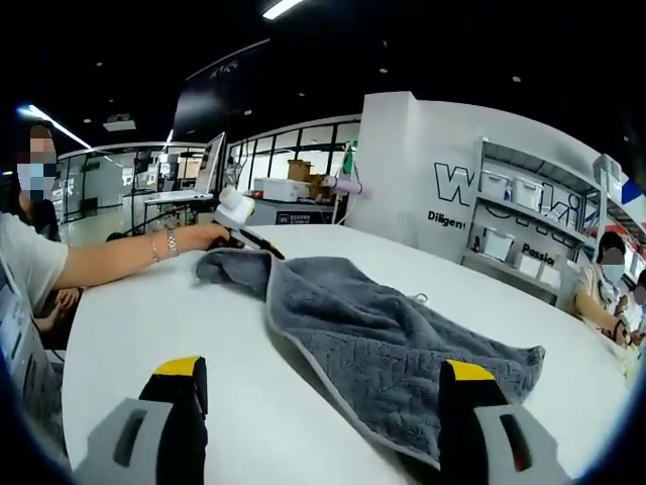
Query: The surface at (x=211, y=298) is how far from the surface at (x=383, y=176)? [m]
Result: 2.57 metres
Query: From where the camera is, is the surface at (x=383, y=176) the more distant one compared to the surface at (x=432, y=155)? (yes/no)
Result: Yes
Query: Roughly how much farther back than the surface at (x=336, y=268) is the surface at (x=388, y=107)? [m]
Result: 1.71 metres
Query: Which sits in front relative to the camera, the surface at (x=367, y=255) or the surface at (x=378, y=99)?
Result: The surface at (x=367, y=255)
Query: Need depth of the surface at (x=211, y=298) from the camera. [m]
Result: 0.31 metres
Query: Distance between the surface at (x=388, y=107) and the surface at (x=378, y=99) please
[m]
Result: 0.22 metres
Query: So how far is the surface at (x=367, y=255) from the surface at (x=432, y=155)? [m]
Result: 2.08 metres
